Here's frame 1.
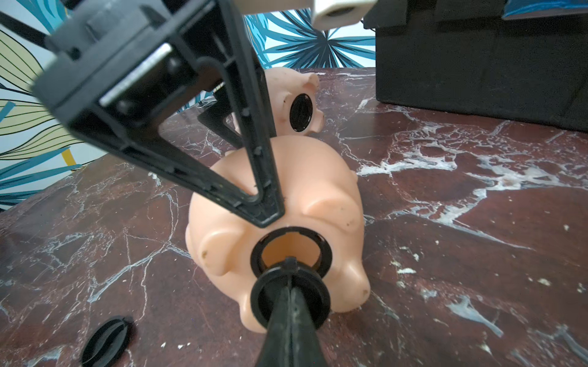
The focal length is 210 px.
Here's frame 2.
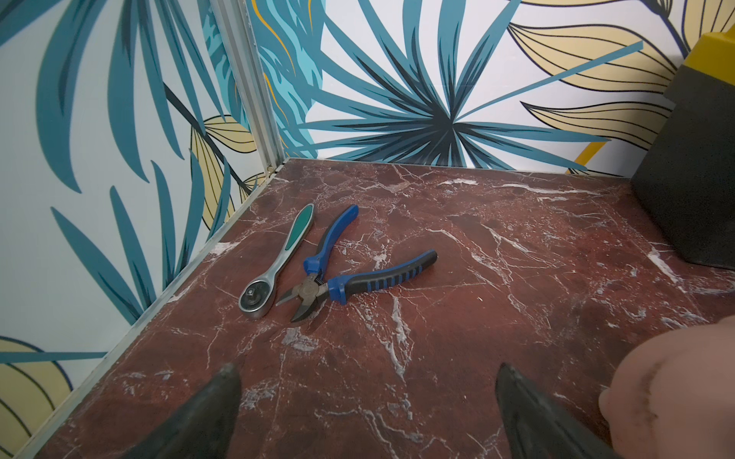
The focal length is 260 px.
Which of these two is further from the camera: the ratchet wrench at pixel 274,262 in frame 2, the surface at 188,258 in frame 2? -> surface at 188,258 in frame 2
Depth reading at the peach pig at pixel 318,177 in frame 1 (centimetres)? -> 10.6
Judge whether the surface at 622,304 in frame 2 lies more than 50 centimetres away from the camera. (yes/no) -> No
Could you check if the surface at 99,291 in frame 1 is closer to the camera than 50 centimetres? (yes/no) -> Yes
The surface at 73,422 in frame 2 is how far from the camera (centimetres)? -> 17.9
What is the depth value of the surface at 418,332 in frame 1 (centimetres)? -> 12.8
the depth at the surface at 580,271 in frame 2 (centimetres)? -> 25.0
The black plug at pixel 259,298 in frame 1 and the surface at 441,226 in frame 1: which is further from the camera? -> surface at 441,226 in frame 1
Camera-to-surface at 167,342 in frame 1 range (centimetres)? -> 15.9
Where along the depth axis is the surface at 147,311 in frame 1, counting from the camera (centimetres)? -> 18.1
